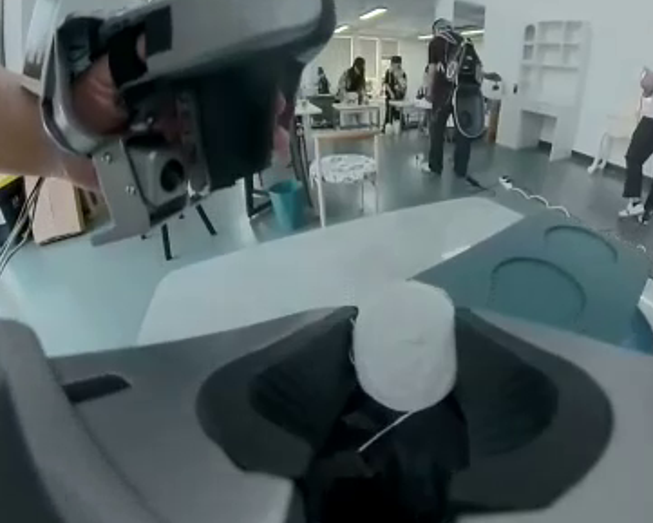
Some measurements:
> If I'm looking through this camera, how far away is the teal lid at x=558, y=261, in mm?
192 millimetres
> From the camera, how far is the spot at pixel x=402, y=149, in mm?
3387 millimetres
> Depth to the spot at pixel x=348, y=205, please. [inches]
83.5 inches
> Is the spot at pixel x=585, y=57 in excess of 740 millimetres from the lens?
yes
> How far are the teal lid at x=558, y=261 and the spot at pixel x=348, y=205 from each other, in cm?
198.0 centimetres
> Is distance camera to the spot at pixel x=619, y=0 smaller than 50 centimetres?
no
